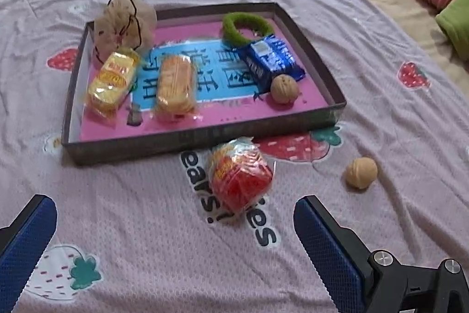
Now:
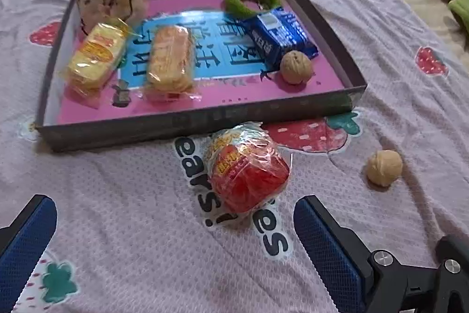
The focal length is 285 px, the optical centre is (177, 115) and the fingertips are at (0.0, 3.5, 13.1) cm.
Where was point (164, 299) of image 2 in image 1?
[174, 282]
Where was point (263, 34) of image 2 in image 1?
[256, 61]
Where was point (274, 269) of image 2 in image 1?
[265, 257]
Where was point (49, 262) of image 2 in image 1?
[76, 257]
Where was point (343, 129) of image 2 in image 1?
[326, 141]
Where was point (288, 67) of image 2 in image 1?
[277, 89]
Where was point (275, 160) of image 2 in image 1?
[262, 166]
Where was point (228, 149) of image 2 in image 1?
[224, 159]
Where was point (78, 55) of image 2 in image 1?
[96, 81]
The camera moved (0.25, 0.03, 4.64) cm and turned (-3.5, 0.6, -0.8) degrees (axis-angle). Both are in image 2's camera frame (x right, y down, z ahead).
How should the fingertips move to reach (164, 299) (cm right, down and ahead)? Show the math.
Same point in image 1: (174, 282)
Lens distortion: too large to triangulate
Depth ~ 15.2 cm
Right of the camera ~ -0.8 cm
Down from the camera ~ 11.6 cm
From the fingertips = (right, down, depth) - fingertips = (-0.8, 11.6, 15.2) - (0.0, 3.5, 13.1) = (-0.8, 8.1, 2.1) cm
If I closed now, would that point be between the fingertips? no
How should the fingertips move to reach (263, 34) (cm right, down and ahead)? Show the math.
Same point in image 1: (256, 61)
Lens distortion: too large to triangulate
Depth ~ 28.0 cm
Right of the camera ~ 9.0 cm
Down from the camera ~ -8.4 cm
From the fingertips = (right, down, depth) - fingertips = (9.0, -8.4, 28.0) - (0.0, 3.5, 13.1) = (9.0, -11.9, 14.9) cm
If I closed now, would that point be between the fingertips? no
